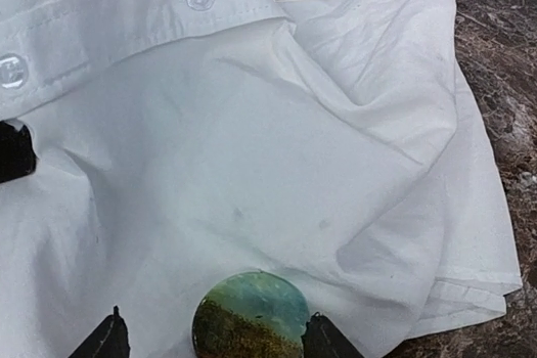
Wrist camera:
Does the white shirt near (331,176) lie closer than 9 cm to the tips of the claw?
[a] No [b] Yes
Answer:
[b]
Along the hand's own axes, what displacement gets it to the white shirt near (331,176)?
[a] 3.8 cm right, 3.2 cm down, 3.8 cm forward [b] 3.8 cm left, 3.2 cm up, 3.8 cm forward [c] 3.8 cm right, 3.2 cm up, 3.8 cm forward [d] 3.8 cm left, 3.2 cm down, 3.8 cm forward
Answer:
[c]
